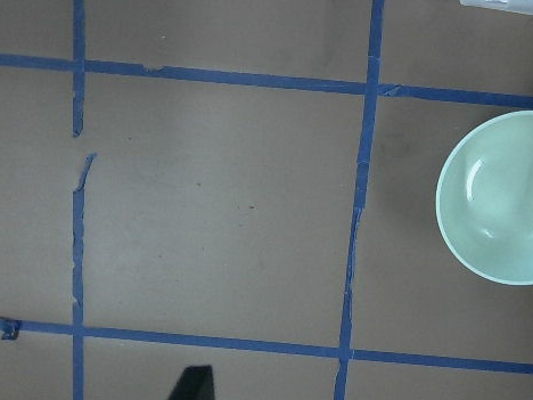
Looking at the image, how far left or right of the fingertips is the green bowl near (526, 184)?
(a) right 6.0 inches
(b) left 6.0 inches
a
At what distance from the camera does the green bowl appear?
(a) 5.4 inches
(b) 9.8 inches
(c) 31.9 inches
(d) 17.7 inches
d
How far up or down in the gripper frame must the TCP shift to be aligned with the green bowl?
(a) up 1.0 inches
(b) down 1.0 inches
a
